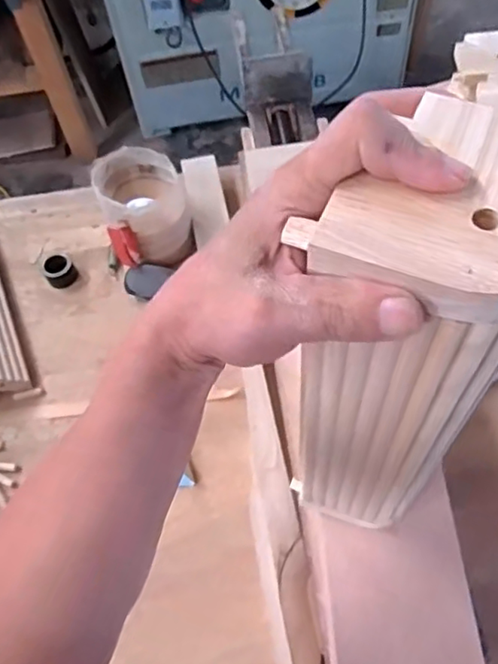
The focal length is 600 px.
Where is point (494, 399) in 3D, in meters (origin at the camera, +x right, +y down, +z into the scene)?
(0.339, 0.097, 0.805)

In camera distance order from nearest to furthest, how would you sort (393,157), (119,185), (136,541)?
(393,157), (136,541), (119,185)

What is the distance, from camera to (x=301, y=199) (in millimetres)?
245

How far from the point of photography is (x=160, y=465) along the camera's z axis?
1.002 ft

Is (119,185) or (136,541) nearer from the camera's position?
(136,541)

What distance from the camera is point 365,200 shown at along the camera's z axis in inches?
9.38

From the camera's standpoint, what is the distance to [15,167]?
217.1 cm

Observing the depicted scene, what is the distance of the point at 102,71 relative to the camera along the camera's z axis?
2.438 meters

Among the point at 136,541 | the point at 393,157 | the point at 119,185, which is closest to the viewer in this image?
the point at 393,157

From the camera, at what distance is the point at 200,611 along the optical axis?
676 mm

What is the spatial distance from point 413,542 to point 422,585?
0.121 feet

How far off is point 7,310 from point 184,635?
1.721 feet

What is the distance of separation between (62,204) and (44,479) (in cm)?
81.2

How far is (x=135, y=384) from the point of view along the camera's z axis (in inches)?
11.46

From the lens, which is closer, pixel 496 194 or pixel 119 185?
pixel 496 194

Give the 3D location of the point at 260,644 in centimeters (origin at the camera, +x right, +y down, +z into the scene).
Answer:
(1.4, 35.9, 65.4)

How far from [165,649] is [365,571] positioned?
0.944 ft

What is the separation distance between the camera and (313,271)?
9.56 inches

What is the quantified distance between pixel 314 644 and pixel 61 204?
78.9 cm

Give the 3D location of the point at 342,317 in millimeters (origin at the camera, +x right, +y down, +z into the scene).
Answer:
(37, -4, 232)

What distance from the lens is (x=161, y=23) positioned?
71.11 inches

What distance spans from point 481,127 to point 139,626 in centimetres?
63.1
